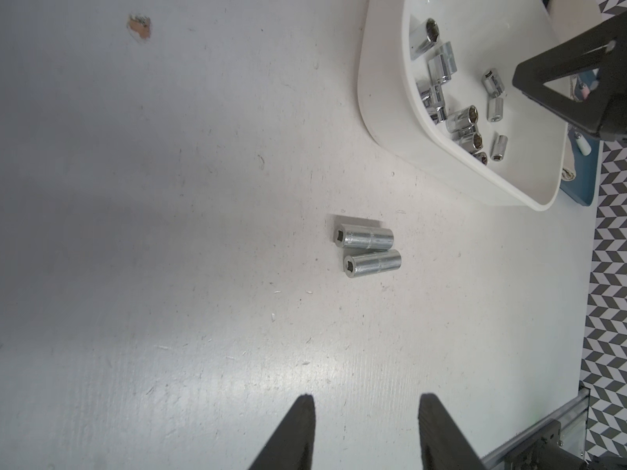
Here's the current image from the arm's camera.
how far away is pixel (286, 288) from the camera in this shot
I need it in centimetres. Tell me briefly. Seen from the camera, pixel (286, 288) lies at a depth of 18.8 centimetres.
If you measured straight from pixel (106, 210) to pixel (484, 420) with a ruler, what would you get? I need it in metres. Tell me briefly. The estimated distance from pixel (484, 420) to pixel (106, 210) is 0.440 metres.
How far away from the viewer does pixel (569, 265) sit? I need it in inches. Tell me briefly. From the lens, pixel (569, 265) is about 17.8 inches away.
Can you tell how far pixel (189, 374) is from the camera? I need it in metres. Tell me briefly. The range from the camera to pixel (189, 374) is 0.161 metres.
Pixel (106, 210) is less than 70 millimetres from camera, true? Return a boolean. false
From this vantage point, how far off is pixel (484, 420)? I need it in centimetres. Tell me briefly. The z-distance from the camera to pixel (484, 420) is 31.3 centimetres.
